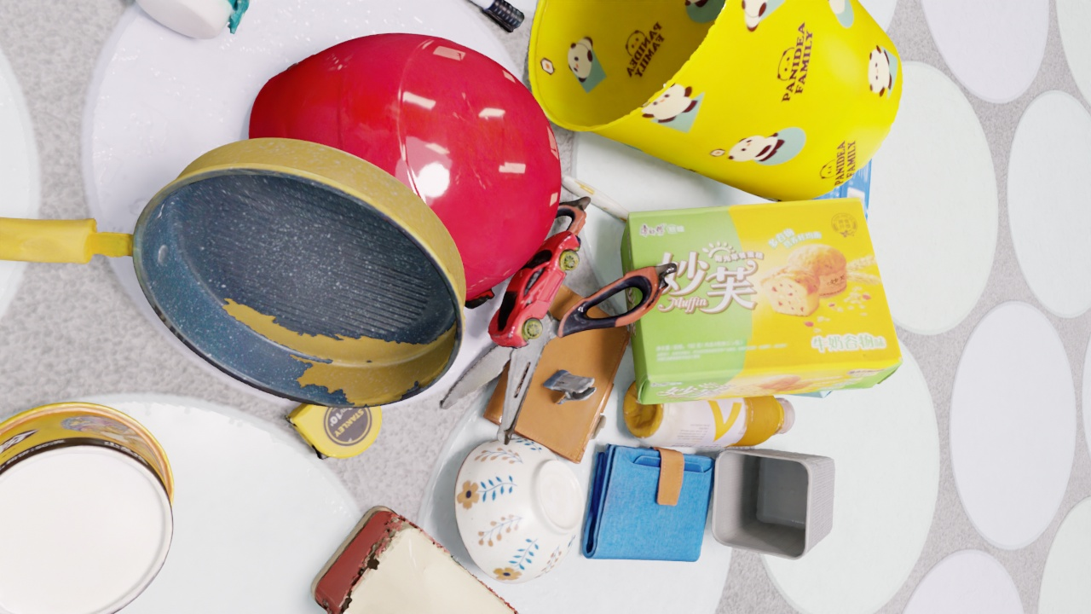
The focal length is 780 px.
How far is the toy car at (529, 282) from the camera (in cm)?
61.1
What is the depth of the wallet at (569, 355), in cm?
67.4
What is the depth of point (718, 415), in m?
0.712
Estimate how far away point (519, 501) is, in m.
0.580
